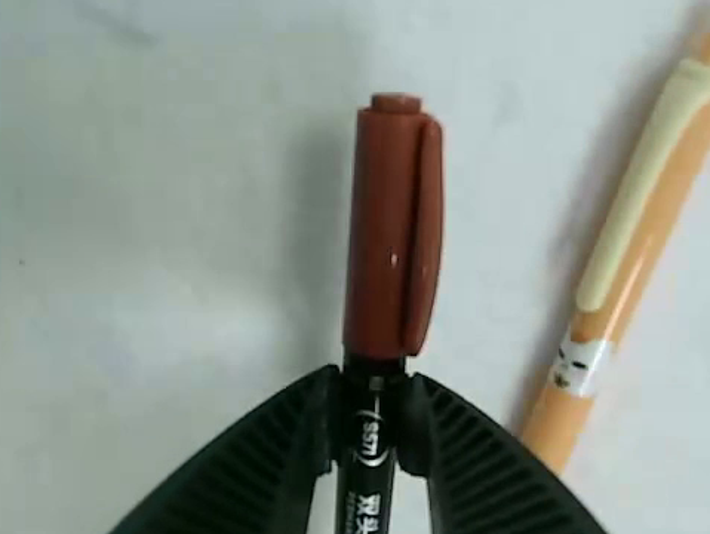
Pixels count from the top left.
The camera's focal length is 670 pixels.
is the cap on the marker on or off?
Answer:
it's on
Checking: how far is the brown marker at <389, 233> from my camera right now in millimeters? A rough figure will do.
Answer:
Approximately 117 millimeters.
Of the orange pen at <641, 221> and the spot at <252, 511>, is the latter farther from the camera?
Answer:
No.
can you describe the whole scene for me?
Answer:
two ribbed black gripper fingers come in from the bottom and close around a black marker with a reddish-brown cap. an orange pen with a cream clip and a little white animal face lies at an angle on the right. the surface behind them is plain and pale grey-white.
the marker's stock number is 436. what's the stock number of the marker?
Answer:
the marker's stock number is 436.
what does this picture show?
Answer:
a black gripper is around a marker with a reddish-brown cap, with an orange pen off to the right.
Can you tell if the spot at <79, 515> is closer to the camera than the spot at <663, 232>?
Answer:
No.
